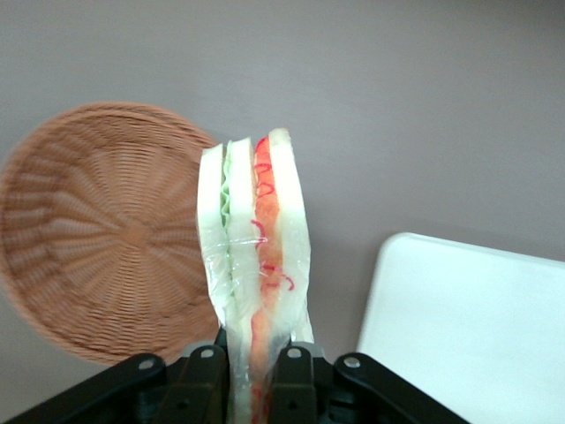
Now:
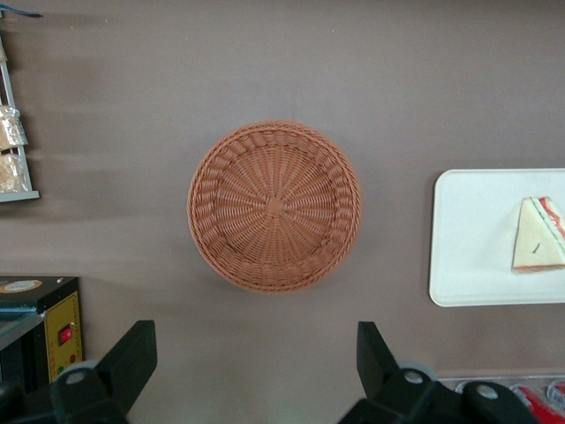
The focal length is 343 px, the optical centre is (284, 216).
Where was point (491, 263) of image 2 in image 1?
[444, 379]
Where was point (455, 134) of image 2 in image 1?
[424, 183]
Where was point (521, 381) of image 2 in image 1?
out of view
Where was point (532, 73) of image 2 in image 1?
[553, 118]
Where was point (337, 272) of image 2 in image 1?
hidden
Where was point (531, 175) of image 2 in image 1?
[525, 264]
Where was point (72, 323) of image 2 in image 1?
out of view
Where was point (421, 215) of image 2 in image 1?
[355, 288]
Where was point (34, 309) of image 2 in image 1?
out of view
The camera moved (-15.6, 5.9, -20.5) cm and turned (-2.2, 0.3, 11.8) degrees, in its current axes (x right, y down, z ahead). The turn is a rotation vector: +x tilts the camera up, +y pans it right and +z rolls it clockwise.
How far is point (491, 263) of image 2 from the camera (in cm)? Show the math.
In image 1: (444, 379)
Lens distortion: small
Without the rotation = (444, 379) rotated by (2.2, -0.3, -11.8) degrees = (467, 328)
Shift in y = 328 − 263 = 65 px
Pixels from centre = 328 − 216 = 112 px
Depth = (focal length × move down − pixels from centre × move ahead) / shift = (343 × 5.9 − 112 × (-20.5)) / 65 = (2023.7 − (-2296)) / 65 = 4319.7 / 65 = 66.5 cm
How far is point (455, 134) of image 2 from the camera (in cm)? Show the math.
In image 1: (424, 183)
Lens distortion: small
Without the rotation = (424, 183) rotated by (2.2, -0.3, -11.8) degrees = (412, 142)
Shift in x = 412 − 455 = -43 px
Pixels from centre = 412 − 284 = 128 px
Depth = (focal length × move right − pixels from centre × move ahead) / shift = (343 × (-15.6) − 128 × (-20.5)) / (-43) = (-5350.8 − (-2624)) / (-43) = -2726.8 / (-43) = 63.4 cm
